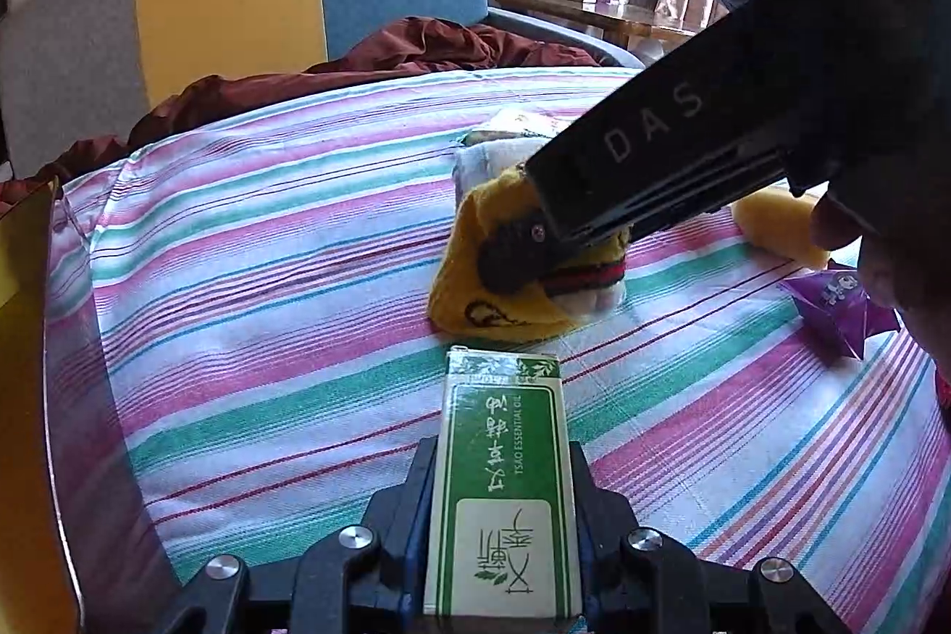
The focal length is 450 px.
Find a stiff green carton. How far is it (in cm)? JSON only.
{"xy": [500, 483], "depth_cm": 9.0}
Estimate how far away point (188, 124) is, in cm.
30.8
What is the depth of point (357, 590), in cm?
6.5
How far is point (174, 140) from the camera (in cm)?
27.6
